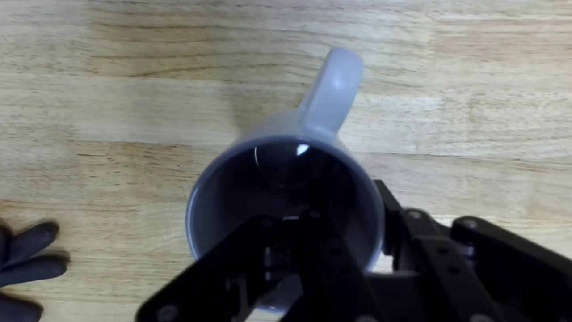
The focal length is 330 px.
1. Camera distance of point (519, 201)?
Around 265 millimetres
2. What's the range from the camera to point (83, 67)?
Around 245 millimetres
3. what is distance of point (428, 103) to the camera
Around 243 millimetres
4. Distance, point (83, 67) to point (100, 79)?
Around 14 millimetres
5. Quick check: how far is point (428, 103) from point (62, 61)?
Around 274 millimetres
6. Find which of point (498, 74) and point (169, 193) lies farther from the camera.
Point (169, 193)
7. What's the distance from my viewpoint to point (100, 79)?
Around 247 millimetres
